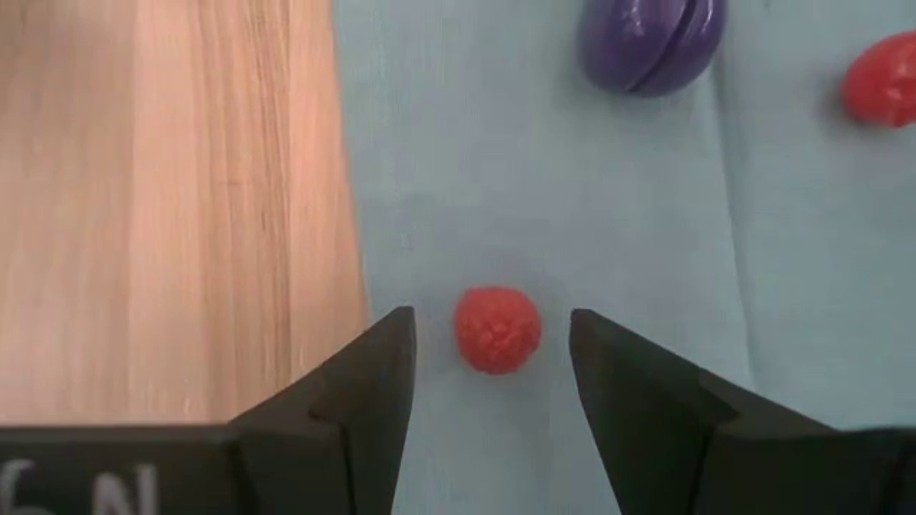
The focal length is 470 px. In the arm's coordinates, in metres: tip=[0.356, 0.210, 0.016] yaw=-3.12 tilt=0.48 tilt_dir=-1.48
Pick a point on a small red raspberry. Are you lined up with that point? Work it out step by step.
Small red raspberry: pixel (495, 328)
Where the gripper would land: (502, 334)
Gap right in the image ≈ -0.002 m
Gap up in the image ≈ 0.001 m
Image right, in the arm's axes = (cos(yaw), sin(yaw)) = (cos(-3.12), sin(-3.12)) = (-1.000, -0.022)
Image up, in the arm's axes = (-sin(yaw), cos(yaw)) = (0.022, -1.000)
Move = gap right × image right + gap up × image up = -0.002 × (-1.000, -0.022) + 0.001 × (0.022, -1.000) = (0.002, -0.001) m
New position = tip + move = (0.356, 0.210) + (0.002, -0.001) = (0.358, 0.209) m
Distance to move = √(0.002² + (-0.001)²) = 0.002 m
Lined up (within 0.02 m)? 0.002 < 0.02, so yes
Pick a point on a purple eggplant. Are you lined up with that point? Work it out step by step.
Purple eggplant: pixel (650, 43)
Where the gripper would land: (502, 334)
Gap right in the image ≈ 0.034 m
Gap up in the image ≈ 0.067 m
Image right, in the arm's axes = (cos(yaw), sin(yaw)) = (cos(-3.12), sin(-3.12)) = (-1.000, -0.022)
Image up, in the arm's axes = (-sin(yaw), cos(yaw)) = (0.022, -1.000)
Move = gap right × image right + gap up × image up = 0.034 × (-1.000, -0.022) + 0.067 × (0.022, -1.000) = (-0.033, -0.068) m
New position = tip + move = (0.356, 0.210) + (-0.033, -0.068) = (0.323, 0.142) m
Distance to move = √((-0.033)² + (-0.068)²) = 0.076 m
Lined up (within 0.02 m)? 0.076 ≥ 0.02, so no
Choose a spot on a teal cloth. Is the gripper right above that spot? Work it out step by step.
Teal cloth: pixel (573, 215)
Where the gripper would land: (502, 334)
Gap right in the image ≈ 0.021 m
Gap up in the image ≈ 0.032 m
Image right, in the arm's axes = (cos(yaw), sin(yaw)) = (cos(-3.12), sin(-3.12)) = (-1.000, -0.022)
Image up, in the arm's axes = (-sin(yaw), cos(yaw)) = (0.022, -1.000)
Move = gap right × image right + gap up × image up = 0.021 × (-1.000, -0.022) + 0.032 × (0.022, -1.000) = (-0.020, -0.032) m
New position = tip + move = (0.356, 0.210) + (-0.020, -0.032) = (0.336, 0.178) m
Distance to move = √((-0.020)² + (-0.032)²) = 0.038 m
Lined up (within 0.02 m)? 0.038 ≥ 0.02, so no
